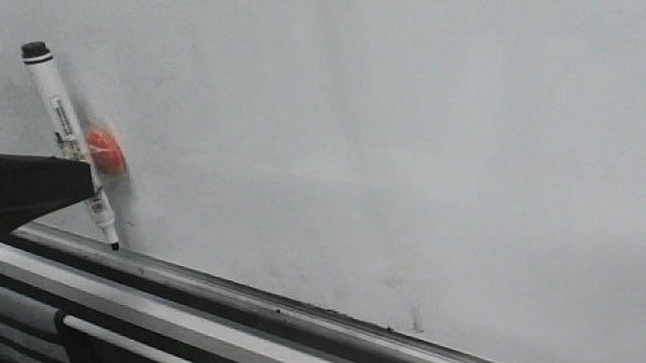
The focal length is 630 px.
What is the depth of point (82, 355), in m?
0.61
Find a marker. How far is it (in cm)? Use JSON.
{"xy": [36, 56], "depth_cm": 35.0}
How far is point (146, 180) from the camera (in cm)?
39.9
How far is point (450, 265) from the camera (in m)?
0.31
